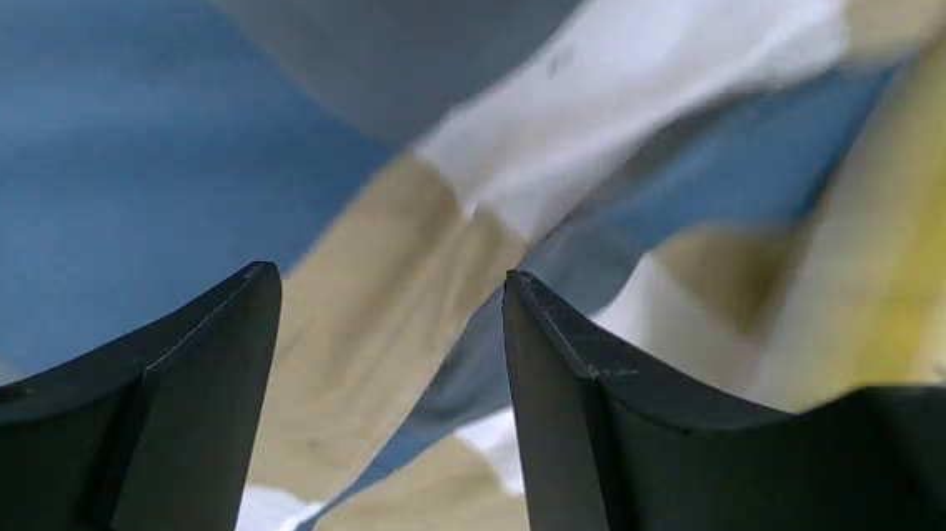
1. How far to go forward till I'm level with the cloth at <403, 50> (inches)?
~3.9 inches
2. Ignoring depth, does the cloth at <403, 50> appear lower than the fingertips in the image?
no
